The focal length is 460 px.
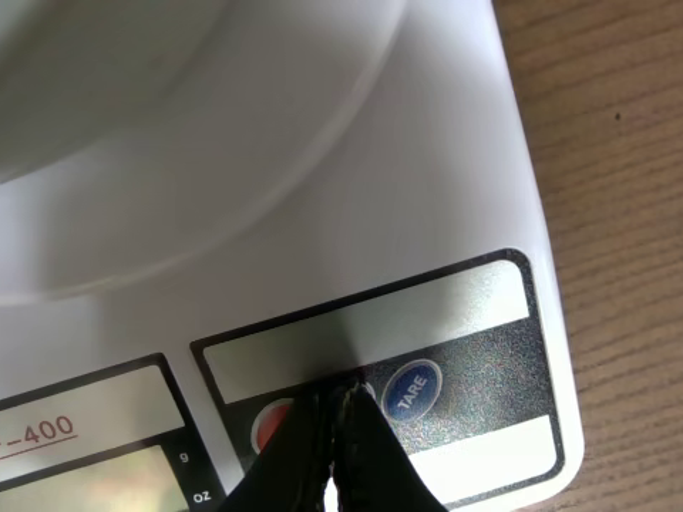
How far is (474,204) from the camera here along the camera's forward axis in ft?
0.29

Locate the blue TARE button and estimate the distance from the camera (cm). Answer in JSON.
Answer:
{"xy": [413, 390], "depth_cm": 9.6}

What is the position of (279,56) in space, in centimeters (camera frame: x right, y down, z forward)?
(-1.1, -3.4, 7.8)

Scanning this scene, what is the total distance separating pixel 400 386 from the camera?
95mm

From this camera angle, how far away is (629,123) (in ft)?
0.36

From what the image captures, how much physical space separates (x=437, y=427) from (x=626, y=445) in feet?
0.19

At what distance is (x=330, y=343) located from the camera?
0.09 meters

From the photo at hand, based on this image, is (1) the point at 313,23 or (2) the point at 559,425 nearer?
(1) the point at 313,23

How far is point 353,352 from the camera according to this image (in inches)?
3.64

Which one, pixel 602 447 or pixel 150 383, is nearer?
pixel 150 383

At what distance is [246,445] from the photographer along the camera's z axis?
0.10 meters

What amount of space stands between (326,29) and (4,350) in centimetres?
8.5

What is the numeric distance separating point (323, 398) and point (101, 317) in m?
0.05

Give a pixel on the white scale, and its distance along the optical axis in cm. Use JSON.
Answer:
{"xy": [474, 169], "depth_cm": 8.8}

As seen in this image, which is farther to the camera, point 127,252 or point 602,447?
point 602,447

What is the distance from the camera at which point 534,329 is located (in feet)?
0.31

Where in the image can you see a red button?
(272,421)

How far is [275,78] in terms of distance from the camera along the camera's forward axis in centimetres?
7.9

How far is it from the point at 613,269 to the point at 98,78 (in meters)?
0.12

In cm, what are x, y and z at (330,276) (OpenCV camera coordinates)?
(-0.2, 0.4, 8.9)

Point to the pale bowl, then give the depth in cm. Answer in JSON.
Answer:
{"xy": [90, 98], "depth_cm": 7.9}
